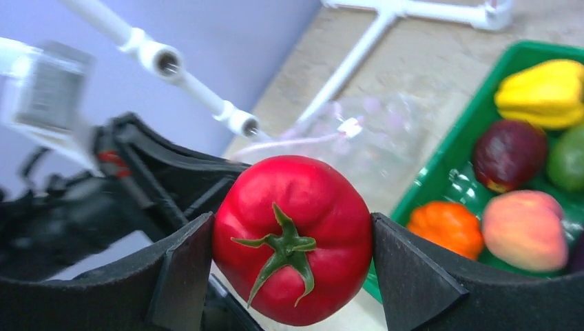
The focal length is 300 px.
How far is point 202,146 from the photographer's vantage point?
67.0 cm

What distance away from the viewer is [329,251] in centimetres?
11.9

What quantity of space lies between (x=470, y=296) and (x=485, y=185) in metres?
0.34

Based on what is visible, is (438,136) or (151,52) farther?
(438,136)

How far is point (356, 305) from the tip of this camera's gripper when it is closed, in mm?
315

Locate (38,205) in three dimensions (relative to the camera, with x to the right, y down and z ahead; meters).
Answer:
(-0.176, 0.024, 0.201)

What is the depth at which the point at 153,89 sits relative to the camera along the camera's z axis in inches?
22.06

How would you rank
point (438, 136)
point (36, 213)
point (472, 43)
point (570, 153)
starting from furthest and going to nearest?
point (472, 43) → point (438, 136) → point (570, 153) → point (36, 213)

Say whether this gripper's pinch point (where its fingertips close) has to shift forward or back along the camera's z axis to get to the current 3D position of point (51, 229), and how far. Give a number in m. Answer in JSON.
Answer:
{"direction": "forward", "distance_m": 0.050}

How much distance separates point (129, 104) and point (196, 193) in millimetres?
401

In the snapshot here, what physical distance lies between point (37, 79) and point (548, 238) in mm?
403

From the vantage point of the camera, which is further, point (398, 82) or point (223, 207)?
point (398, 82)

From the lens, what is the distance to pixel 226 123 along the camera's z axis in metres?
0.45

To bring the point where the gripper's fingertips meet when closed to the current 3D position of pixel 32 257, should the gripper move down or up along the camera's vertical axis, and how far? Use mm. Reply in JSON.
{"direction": "down", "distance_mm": 32}

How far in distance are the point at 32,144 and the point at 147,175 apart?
0.41m

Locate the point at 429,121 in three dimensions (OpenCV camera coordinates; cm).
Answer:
(20.5, -7.6, 46.4)

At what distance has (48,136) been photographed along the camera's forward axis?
16.2 centimetres

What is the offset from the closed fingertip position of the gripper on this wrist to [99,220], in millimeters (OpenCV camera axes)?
(-135, 9, 57)

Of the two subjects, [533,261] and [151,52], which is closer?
[533,261]

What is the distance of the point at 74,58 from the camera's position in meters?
0.17

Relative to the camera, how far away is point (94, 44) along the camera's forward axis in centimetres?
47.8

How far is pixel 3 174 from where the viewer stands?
0.46 metres

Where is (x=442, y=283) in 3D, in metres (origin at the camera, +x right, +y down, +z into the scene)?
(0.036, 0.028, 0.074)

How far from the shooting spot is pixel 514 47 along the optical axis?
37.8 cm

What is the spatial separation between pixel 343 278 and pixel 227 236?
0.05 m

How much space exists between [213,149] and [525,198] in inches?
22.94

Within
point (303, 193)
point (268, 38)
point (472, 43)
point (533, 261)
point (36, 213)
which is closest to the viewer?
point (303, 193)
